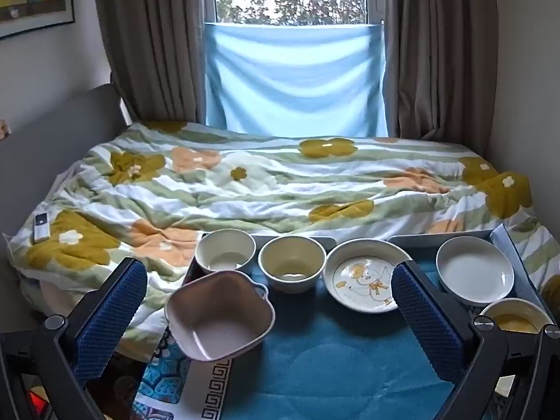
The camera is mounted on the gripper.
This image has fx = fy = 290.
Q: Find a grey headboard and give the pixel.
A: [35, 154]
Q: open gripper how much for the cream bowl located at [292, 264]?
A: 11.3 centimetres.
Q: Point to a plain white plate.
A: [474, 270]
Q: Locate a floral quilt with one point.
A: [270, 192]
